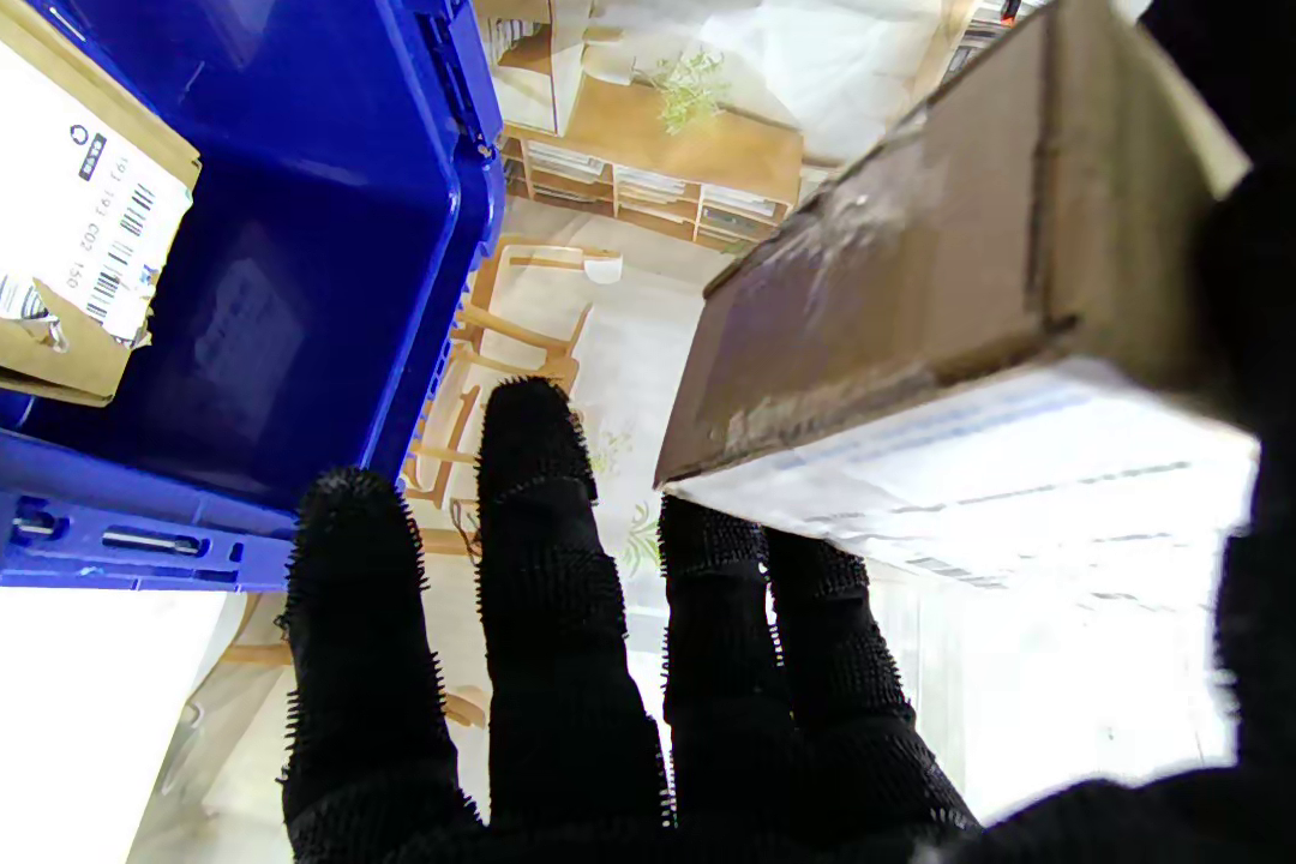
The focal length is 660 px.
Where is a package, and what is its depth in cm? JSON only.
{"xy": [93, 169], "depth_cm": 22.5}
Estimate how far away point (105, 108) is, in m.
0.223
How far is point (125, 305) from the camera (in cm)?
25.0
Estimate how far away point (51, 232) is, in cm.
21.5
